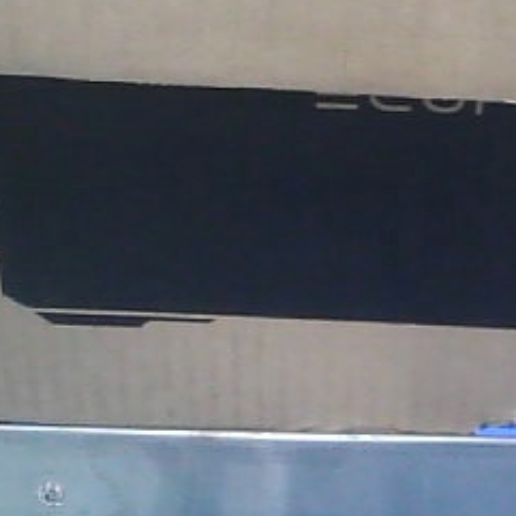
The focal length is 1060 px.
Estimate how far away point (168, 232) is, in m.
0.261
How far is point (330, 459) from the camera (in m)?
0.298
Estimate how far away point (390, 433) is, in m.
0.294
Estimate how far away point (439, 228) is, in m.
0.259
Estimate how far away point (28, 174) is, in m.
0.253
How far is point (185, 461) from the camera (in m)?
0.300
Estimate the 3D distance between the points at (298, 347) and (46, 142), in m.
0.085
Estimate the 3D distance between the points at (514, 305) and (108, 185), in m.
0.107
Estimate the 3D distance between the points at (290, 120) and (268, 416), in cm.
9.6
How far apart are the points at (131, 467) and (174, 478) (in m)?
0.013
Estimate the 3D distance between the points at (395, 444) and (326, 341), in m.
0.040
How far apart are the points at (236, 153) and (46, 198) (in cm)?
4.9
